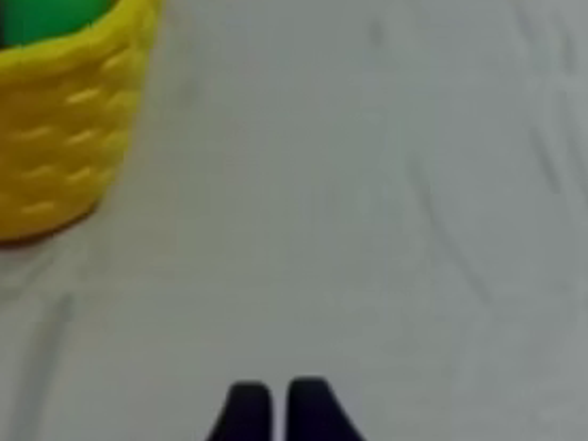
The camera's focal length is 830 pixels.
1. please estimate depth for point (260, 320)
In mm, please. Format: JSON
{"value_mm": 355}
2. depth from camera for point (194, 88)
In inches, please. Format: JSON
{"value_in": 18.7}
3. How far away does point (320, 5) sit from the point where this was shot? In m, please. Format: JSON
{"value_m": 0.541}
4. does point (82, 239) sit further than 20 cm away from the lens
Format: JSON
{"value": true}
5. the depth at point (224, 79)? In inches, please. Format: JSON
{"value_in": 18.9}
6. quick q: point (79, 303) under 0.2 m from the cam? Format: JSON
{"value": false}
